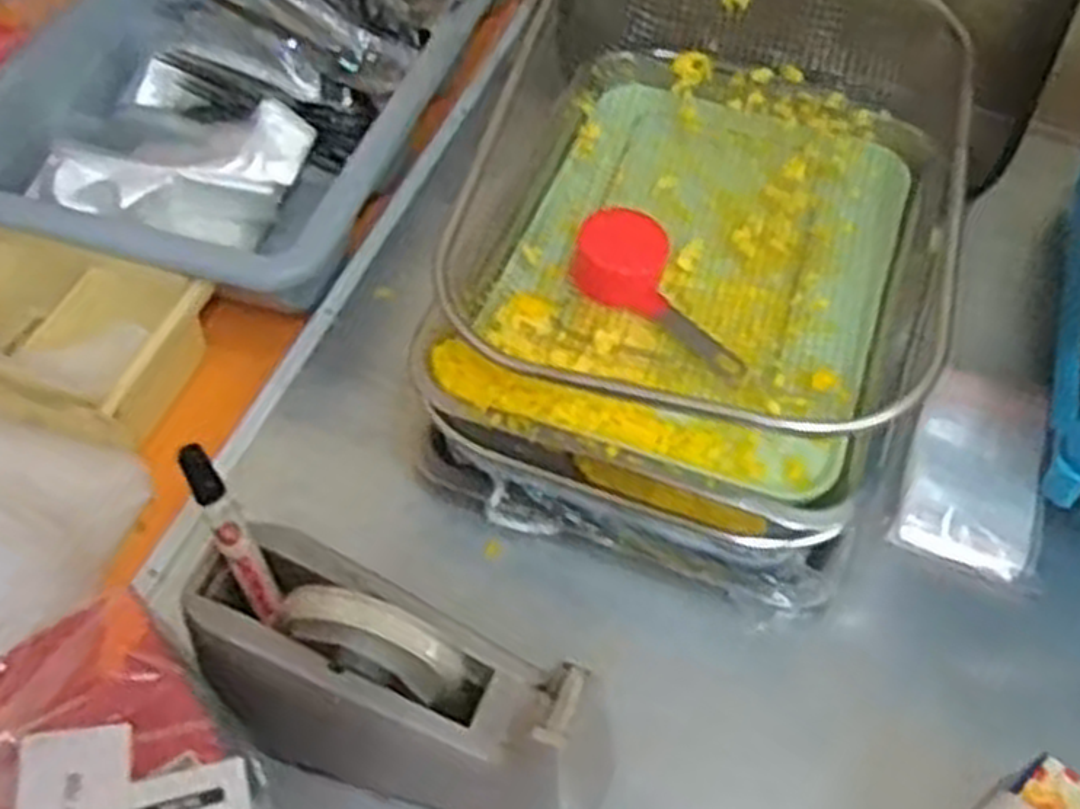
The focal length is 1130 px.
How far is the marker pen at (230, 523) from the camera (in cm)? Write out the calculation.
Edge pixels: (184, 445), (275, 619)
Actual span across the line of sight ≈ 8.9 cm
Span in the image = sqrt((275 - 184)^2 + (619 - 445)^2) = 196 px
Distance from the camera = focal length * actual span / span in the image = 1130 * 8.9 / 196 = 51.3 cm
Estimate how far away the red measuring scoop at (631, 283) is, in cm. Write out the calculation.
Edge pixels: (569, 263), (746, 367)
Actual span across the line of sight ≈ 12.1 cm
Span in the image = sqrt((746 - 569)^2 + (367 - 263)^2) = 205 px
Distance from the camera = focal length * actual span / span in the image = 1130 * 12.1 / 205 = 66.7 cm
